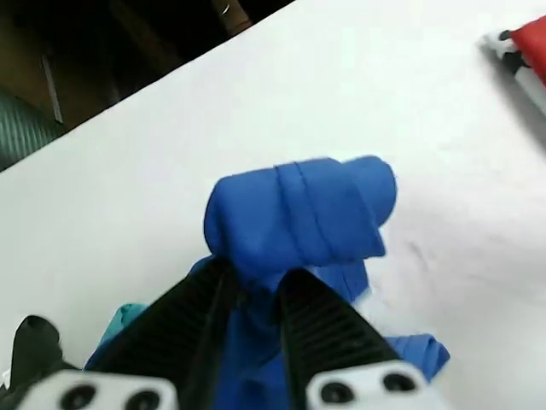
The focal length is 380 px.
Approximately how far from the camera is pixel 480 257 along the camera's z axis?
31.3 cm

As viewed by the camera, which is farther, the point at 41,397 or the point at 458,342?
the point at 458,342

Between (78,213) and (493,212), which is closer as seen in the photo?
(493,212)

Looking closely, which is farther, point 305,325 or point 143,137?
point 143,137

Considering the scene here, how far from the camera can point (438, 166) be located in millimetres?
345

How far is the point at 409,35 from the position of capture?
0.394 meters

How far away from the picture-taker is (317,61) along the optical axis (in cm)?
41.4

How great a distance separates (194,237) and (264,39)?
0.240m

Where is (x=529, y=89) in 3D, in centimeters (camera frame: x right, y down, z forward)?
(22.4, -10.1, 33.8)

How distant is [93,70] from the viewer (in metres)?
1.628

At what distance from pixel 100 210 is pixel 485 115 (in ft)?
1.304

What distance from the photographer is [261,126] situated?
406mm

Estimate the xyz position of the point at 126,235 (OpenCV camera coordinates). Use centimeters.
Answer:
(-15.3, 3.2, 40.3)

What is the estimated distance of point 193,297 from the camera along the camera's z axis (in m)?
0.106

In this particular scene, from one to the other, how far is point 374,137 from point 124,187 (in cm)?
27.1

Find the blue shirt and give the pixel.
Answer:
(299, 214)

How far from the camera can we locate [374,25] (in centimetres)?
40.9

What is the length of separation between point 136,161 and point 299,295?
36.8 centimetres
